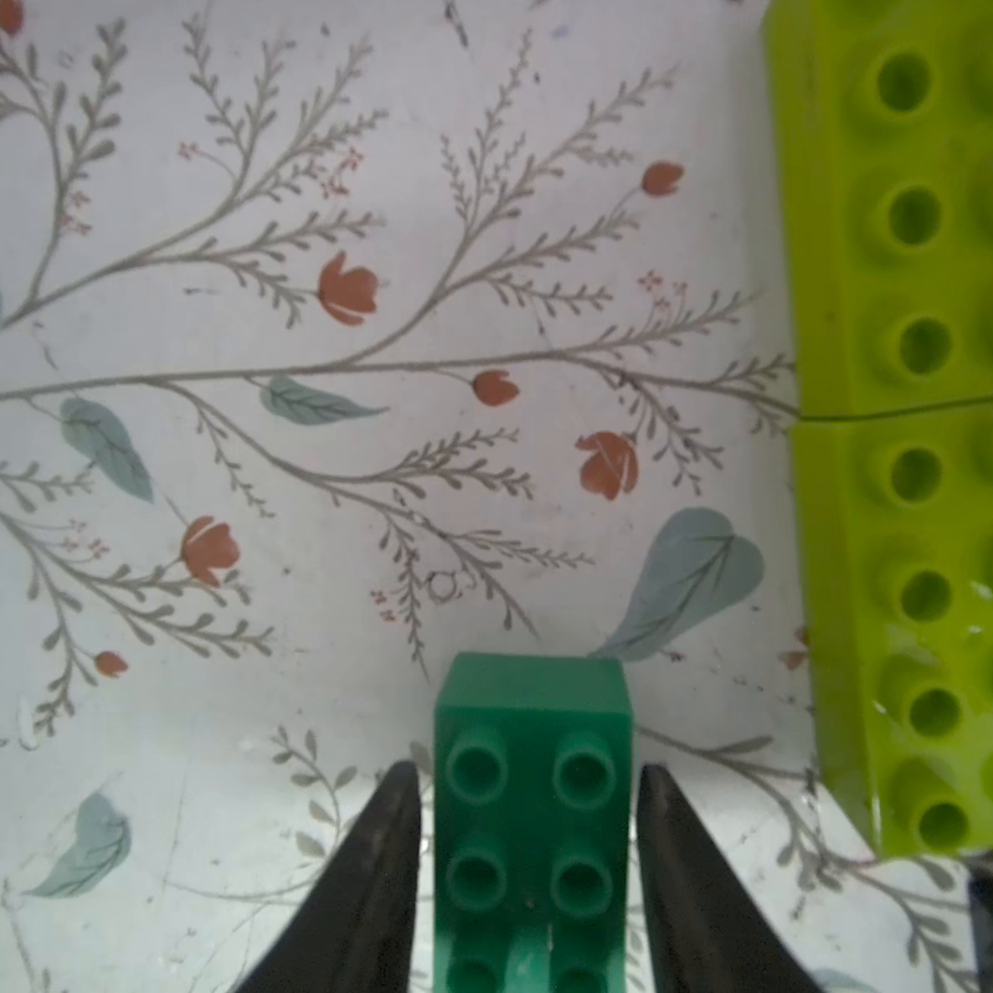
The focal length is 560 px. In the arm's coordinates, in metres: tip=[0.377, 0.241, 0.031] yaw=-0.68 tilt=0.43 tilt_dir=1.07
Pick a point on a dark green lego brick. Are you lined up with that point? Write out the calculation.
Dark green lego brick: pixel (532, 824)
Spot straight below the gripper: (532, 800)
Error right in the image ≈ 0.002 m
Error up in the image ≈ 0.004 m
Image right, in the arm's axes = (cos(yaw), sin(yaw)) = (cos(-0.68), sin(-0.68)) = (0.778, -0.629)
Image up, in the arm's axes = (-sin(yaw), cos(yaw)) = (0.629, 0.778)
Move = error right · image right + error up · image up = 0.002 · (0.778, -0.629) + 0.004 · (0.629, 0.778) = (0.004, 0.002) m
Target = tip + move = (0.377, 0.241) + (0.004, 0.002) = (0.381, 0.243) m
Length of the move = √(0.004² + 0.002²) = 0.004 m
Lined up (within 0.02 m)? 0.004 < 0.02, so yes
